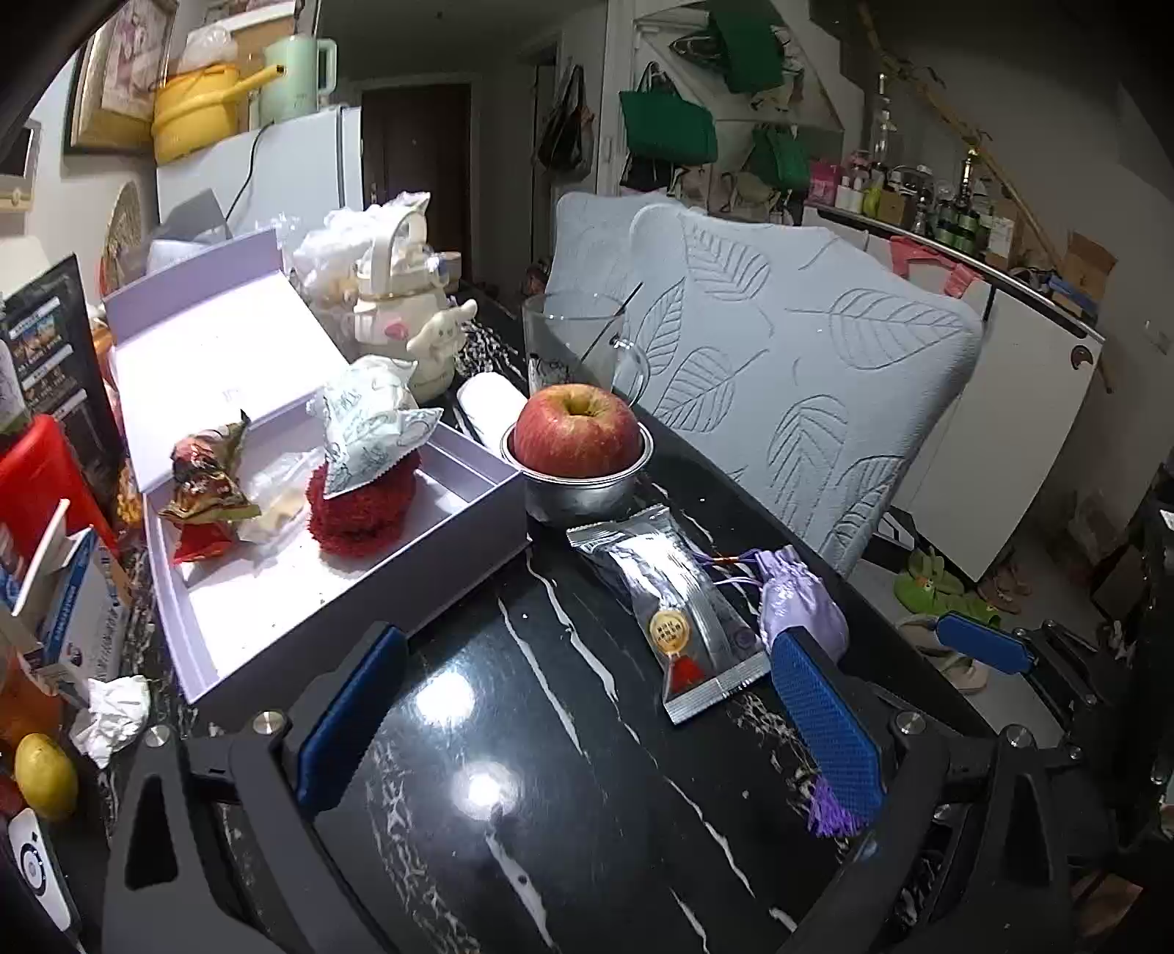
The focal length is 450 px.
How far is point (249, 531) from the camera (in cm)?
24.5
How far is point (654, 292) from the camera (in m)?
0.53
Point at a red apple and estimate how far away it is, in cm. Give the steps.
Pixel: (572, 428)
Edges: (514, 430), (639, 430)
Size in the image = 639 − 514 = 125 px
Real size ≈ 7.6 cm
Distance from the camera = focal length × real size ÷ size in the image = 450 × 7.6 ÷ 125 = 27.4 cm
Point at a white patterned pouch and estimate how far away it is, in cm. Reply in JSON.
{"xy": [376, 425], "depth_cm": 24.4}
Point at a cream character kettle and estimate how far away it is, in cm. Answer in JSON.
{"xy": [405, 319], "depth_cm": 36.0}
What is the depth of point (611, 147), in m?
1.51
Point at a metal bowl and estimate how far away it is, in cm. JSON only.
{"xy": [564, 501], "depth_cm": 27.2}
